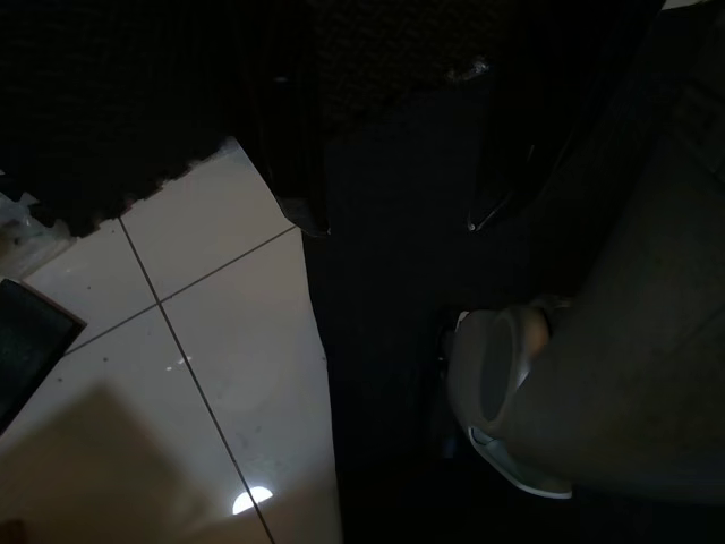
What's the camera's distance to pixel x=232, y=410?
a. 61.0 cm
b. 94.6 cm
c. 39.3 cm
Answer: a.
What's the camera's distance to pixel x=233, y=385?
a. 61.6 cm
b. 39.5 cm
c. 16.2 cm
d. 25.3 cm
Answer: a.
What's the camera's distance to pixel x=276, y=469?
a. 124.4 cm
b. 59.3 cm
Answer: b.
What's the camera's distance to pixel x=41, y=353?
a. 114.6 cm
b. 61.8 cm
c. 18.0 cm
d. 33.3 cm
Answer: b.
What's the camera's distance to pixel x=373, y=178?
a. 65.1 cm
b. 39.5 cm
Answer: a.
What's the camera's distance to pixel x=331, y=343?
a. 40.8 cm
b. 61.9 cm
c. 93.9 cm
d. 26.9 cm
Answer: b.
